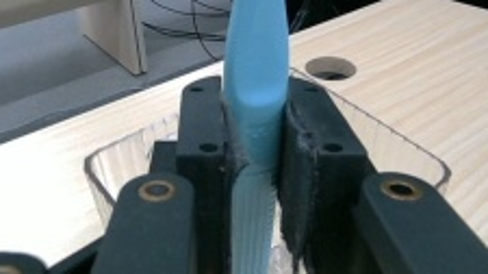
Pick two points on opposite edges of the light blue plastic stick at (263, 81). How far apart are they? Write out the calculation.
True size: about 1.2 cm
Endpoints: (224, 80), (287, 82)
Apparent size = sqrt((287 - 224)^2 + (82 - 80)^2) = 63 px
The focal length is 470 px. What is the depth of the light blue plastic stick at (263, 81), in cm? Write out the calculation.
Depth = focal length * true size / apparent size = 470 * 1.2 / 63 = 9.0 cm
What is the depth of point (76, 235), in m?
0.305
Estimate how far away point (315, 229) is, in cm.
7.8
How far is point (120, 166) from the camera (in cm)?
19.2
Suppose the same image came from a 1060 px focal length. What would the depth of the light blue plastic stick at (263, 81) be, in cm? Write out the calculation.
Depth = focal length * true size / apparent size = 1060 * 1.2 / 63 = 20.2 cm
